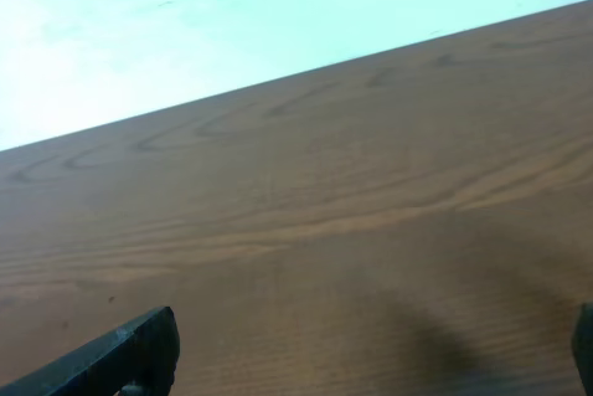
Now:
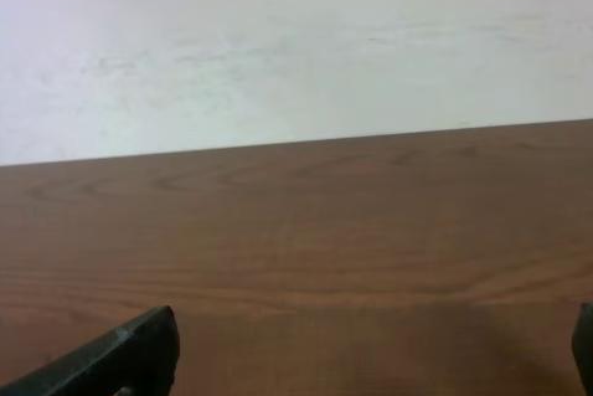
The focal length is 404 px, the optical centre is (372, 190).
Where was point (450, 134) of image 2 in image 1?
[423, 46]
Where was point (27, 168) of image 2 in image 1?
[4, 154]
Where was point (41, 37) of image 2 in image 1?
out of view
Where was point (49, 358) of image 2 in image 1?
[66, 324]
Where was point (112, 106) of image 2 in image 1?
[70, 75]
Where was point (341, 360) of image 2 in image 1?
[337, 281]
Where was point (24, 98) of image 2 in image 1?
out of view
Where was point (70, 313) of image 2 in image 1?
[76, 282]
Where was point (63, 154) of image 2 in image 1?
[36, 134]
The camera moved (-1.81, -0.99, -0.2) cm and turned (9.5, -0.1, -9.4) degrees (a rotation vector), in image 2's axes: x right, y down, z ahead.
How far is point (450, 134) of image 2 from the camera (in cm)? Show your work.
In image 1: (423, 46)
Lens distortion: small
Corrected for the turn = (423, 46) rotated by (-9.5, 0.1, 9.4) degrees = (438, 127)
Parallax in x = 438 − 450 = -12 px
Pixels from centre = 438 − 372 = 66 px
Depth = (focal length × move right − pixels from centre × move ahead) / parallax = (404 × (-1.81) − 66 × (-0.2)) / (-12) = (-731.24 − (-13.2)) / (-12) = -718.04 / (-12) = 59.8 cm
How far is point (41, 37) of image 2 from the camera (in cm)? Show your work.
In image 1: out of view, so can't triangulate
Estimated depth ≈ 57.1 cm
